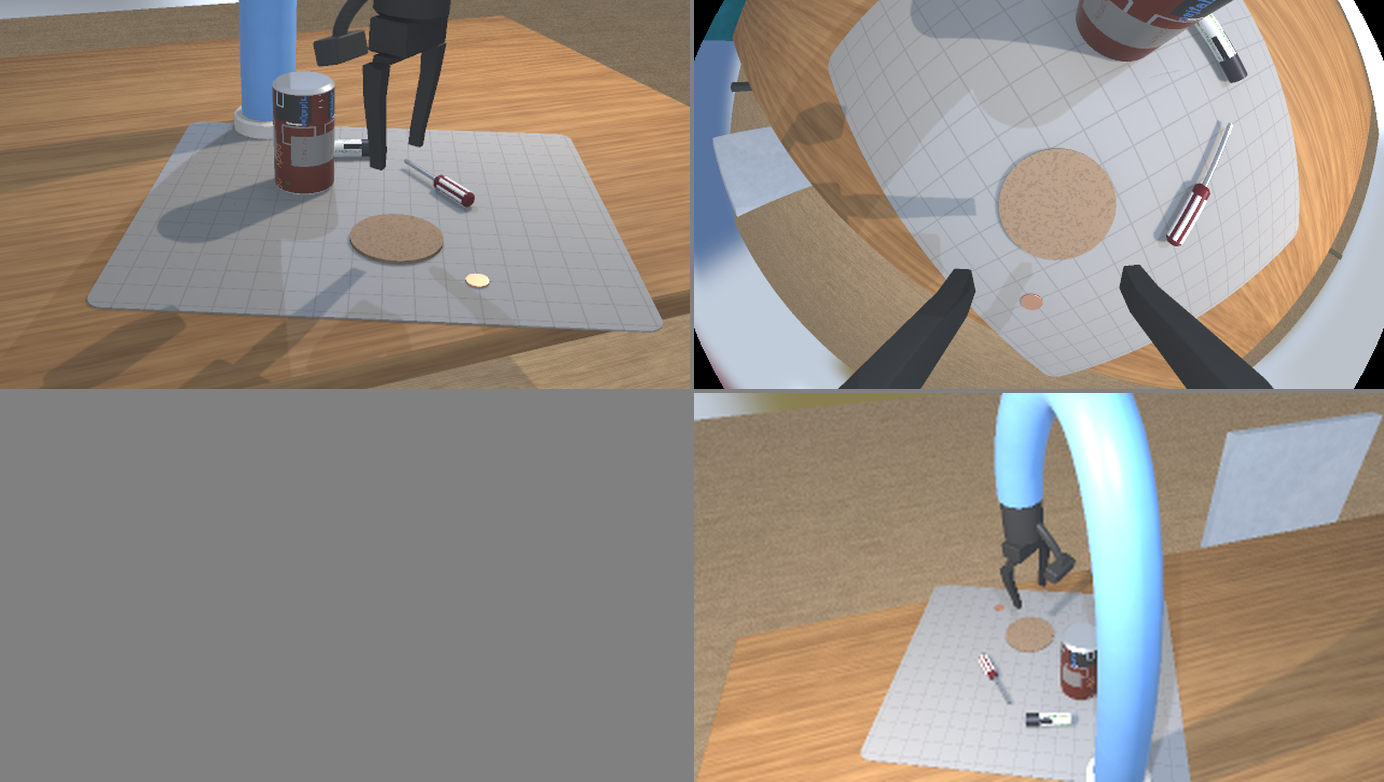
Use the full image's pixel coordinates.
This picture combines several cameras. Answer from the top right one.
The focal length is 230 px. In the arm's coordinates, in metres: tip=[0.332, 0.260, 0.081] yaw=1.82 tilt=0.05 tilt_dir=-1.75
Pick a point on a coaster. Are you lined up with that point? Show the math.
Coaster: pixel (1057, 205)
Spot straight below the gripper: (1049, 208)
Offset right in the picture ≈ 0.007 m
Offset up in the picture ≈ 0.004 m
Picture right, in the arm's axes = (cos(yaw), sin(yaw)) = (cos(1.82), sin(1.82)) = (-0.247, 0.969)
Picture up, in the arm's axes = (-sin(yaw), cos(yaw)) = (-0.969, -0.247)
Move = offset right · picture right + offset up · picture up = 0.007 · (-0.247, 0.969) + 0.004 · (-0.969, -0.247) = (-0.006, 0.006) m
New position = tip + move = (0.332, 0.260) + (-0.006, 0.006) = (0.326, 0.266) m
Length of the move = √((-0.006)² + 0.006²) = 0.008 m
Lined up (within 0.02 m)? 0.008 < 0.02, so yes
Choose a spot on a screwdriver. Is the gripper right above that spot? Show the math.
Screwdriver: pixel (1195, 200)
Spot straight below the gripper: (1049, 208)
Offset right in the picture ≈ 0.121 m
Offset up in the picture ≈ 0.010 m
Picture right, in the arm's axes = (cos(yaw), sin(yaw)) = (cos(1.82), sin(1.82)) = (-0.247, 0.969)
Picture up, in the arm's axes = (-sin(yaw), cos(yaw)) = (-0.969, -0.247)
Move = offset right · picture right + offset up · picture up = 0.121 · (-0.247, 0.969) + 0.010 · (-0.969, -0.247) = (-0.040, 0.115) m
New position = tip + move = (0.332, 0.260) + (-0.040, 0.115) = (0.292, 0.375) m
Length of the move = √((-0.040)² + 0.115²) = 0.122 m
Lined up (within 0.02 m)? 0.122 ≥ 0.02, so no
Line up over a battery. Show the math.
Battery: pixel (1221, 49)
Spot straight below the gripper: (1049, 208)
Offset right in the picture ≈ 0.144 m
Offset up in the picture ≈ 0.139 m
Picture right, in the arm's axes = (cos(yaw), sin(yaw)) = (cos(1.82), sin(1.82)) = (-0.247, 0.969)
Picture up, in the arm's axes = (-sin(yaw), cos(yaw)) = (-0.969, -0.247)
Move = offset right · picture right + offset up · picture up = 0.144 · (-0.247, 0.969) + 0.139 · (-0.969, -0.247) = (-0.170, 0.105) m
New position = tip + move = (0.332, 0.260) + (-0.170, 0.105) = (0.162, 0.365) m
Length of the move = √((-0.170)² + 0.105²) = 0.200 m
Lined up before moving (within 0.02 m)? 0.200 ≥ 0.02, so no
